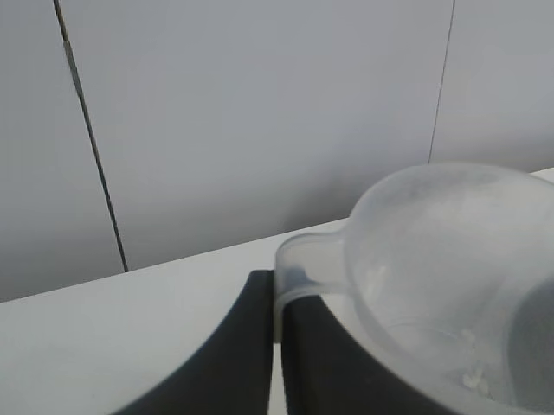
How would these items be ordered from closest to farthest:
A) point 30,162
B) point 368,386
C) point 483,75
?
1. point 368,386
2. point 30,162
3. point 483,75

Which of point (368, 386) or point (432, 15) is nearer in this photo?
point (368, 386)

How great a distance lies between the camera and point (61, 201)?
42.1cm

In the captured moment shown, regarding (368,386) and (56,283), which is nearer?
(368,386)

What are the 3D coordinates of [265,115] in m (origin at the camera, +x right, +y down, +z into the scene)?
(-0.018, -0.082, 0.457)

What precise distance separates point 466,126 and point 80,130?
450mm

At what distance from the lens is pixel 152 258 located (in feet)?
1.640

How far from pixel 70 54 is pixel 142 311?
216mm

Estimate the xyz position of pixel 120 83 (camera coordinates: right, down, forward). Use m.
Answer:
(-0.138, -0.096, 0.386)

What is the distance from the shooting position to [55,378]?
32.0 cm

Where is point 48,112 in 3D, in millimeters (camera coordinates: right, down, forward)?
(-194, -69, 376)

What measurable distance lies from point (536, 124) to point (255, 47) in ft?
1.413

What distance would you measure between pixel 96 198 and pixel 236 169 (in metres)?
0.141

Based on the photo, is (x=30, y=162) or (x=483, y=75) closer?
(x=30, y=162)

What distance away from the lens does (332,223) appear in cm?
50.1

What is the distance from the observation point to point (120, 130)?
40.8 cm

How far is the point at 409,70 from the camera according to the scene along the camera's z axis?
49.7 centimetres

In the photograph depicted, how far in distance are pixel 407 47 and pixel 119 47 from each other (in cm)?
28.9

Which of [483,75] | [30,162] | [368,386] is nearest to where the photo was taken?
[368,386]

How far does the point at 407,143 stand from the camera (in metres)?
0.556

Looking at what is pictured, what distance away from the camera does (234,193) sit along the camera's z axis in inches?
19.53

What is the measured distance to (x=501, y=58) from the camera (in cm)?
53.6

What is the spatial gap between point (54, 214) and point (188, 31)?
0.693 feet
